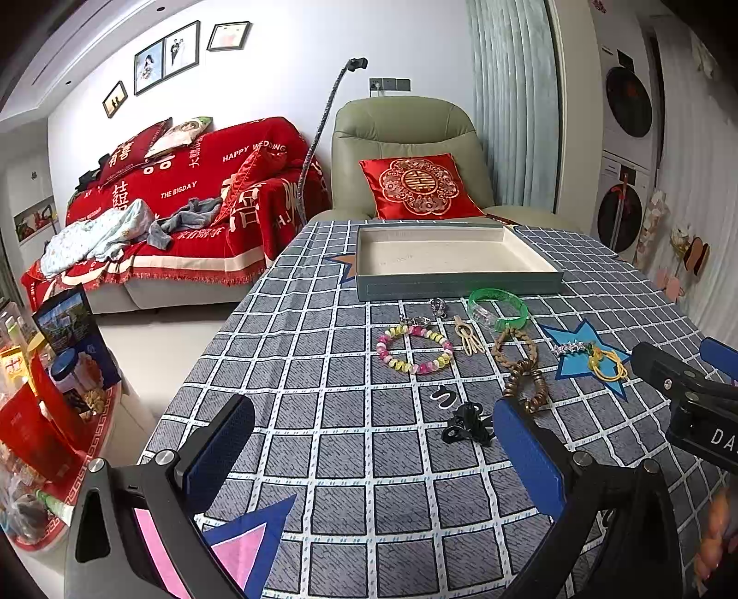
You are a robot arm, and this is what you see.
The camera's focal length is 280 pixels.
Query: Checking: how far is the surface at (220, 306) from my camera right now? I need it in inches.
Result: That's 54.4 in.
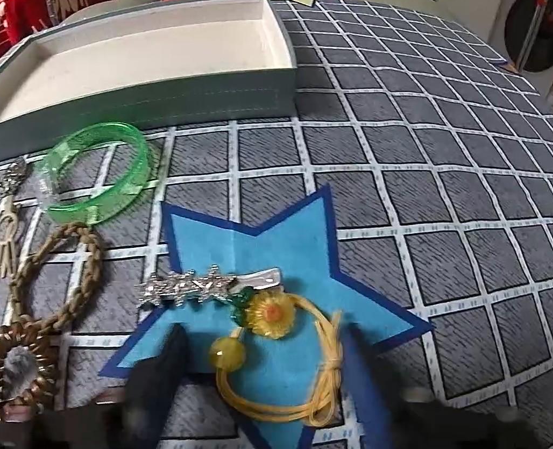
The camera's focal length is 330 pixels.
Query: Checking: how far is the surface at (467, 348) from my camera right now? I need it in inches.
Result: That's 4.8 in.
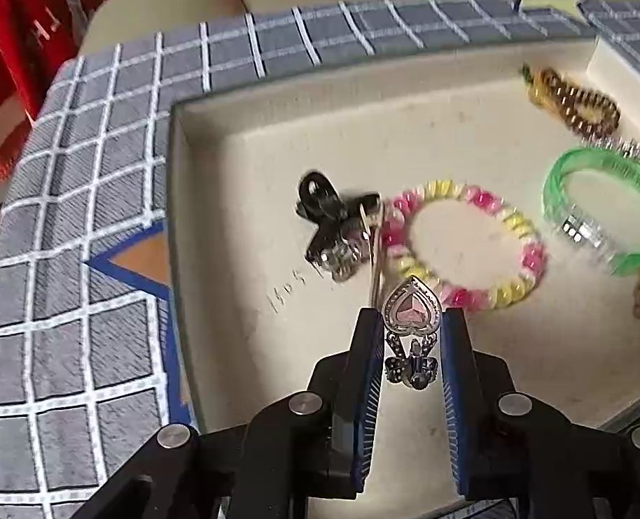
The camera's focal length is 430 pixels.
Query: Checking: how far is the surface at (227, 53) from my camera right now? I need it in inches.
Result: That's 11.6 in.
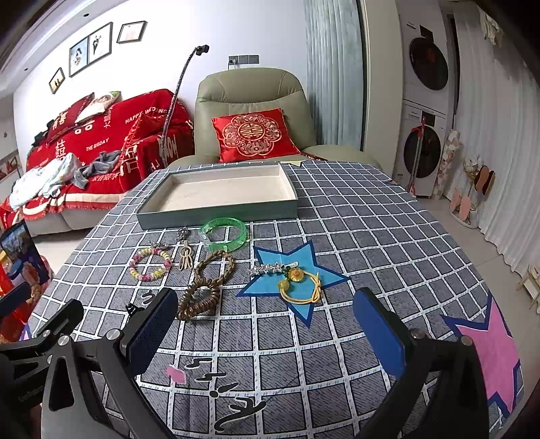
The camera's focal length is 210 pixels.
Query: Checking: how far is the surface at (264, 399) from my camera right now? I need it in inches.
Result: That's 5.2 in.
